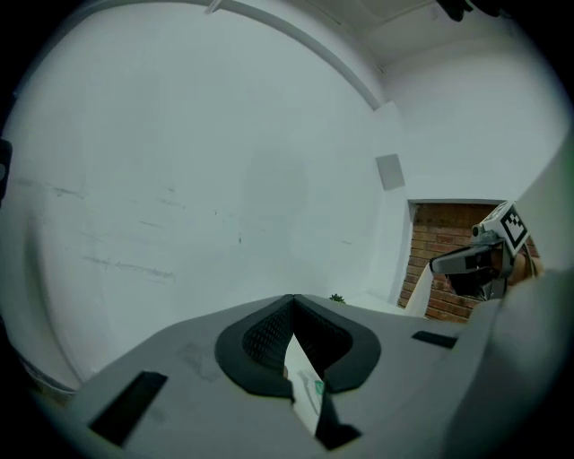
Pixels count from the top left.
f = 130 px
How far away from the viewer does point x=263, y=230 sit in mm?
379
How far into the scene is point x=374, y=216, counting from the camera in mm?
728
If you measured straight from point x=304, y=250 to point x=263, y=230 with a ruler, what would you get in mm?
167
